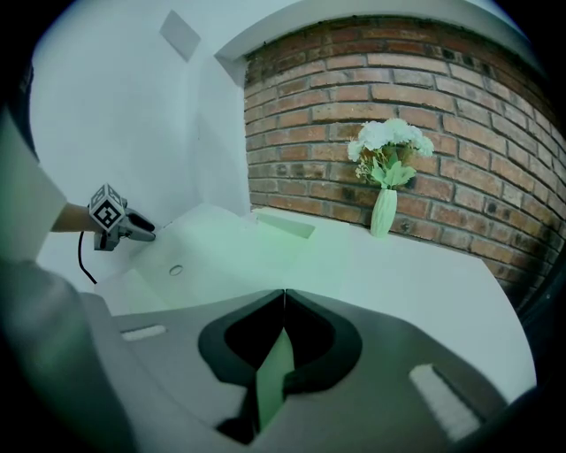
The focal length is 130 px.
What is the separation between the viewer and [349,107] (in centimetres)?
27.1

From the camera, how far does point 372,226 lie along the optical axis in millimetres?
311

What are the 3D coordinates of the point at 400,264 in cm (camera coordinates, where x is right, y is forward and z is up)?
(23.6, 21.8, -8.2)

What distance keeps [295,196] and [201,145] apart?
390mm

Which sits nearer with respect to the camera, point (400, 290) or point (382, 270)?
point (400, 290)

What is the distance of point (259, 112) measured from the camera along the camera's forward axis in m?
0.419

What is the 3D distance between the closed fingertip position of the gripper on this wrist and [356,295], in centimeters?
14.6

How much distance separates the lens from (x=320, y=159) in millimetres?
373

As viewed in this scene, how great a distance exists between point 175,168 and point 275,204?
0.394 metres

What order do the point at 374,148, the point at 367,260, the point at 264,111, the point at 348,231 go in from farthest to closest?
the point at 264,111
the point at 348,231
the point at 367,260
the point at 374,148

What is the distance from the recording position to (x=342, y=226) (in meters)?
0.381

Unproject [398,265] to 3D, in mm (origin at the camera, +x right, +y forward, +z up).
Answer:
(228, 214, -83)

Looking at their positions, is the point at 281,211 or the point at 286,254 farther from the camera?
the point at 281,211

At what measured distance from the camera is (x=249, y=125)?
0.462 meters

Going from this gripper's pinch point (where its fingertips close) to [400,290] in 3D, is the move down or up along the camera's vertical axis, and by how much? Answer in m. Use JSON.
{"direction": "down", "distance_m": 0.056}

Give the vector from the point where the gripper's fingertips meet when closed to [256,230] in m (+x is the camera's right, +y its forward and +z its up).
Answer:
(-0.070, 0.242, 0.037)

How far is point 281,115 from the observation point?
38.2 centimetres

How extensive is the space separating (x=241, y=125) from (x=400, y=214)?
2.149ft

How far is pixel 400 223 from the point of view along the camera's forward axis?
30.4cm

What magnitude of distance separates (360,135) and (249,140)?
16.99 inches

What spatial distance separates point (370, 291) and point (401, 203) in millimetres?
264

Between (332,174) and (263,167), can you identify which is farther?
(263,167)

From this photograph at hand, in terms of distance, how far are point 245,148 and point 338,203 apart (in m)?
0.442

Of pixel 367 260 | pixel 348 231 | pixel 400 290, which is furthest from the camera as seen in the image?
pixel 348 231

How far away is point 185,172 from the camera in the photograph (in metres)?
0.386

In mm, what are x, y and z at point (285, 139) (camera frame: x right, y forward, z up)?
(0, 409, 290)

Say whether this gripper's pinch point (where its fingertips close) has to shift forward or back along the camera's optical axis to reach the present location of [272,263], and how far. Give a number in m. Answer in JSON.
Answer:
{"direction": "forward", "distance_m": 0.128}
